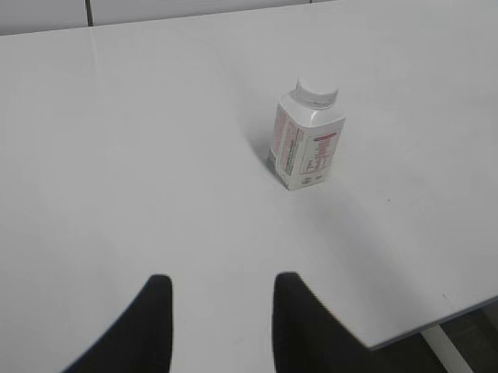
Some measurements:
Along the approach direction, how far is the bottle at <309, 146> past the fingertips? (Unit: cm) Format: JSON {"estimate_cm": 29.3}
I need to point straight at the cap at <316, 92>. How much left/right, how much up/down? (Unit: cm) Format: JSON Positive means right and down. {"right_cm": 8.1, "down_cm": -0.7}
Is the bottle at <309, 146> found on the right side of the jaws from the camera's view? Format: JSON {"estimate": true}
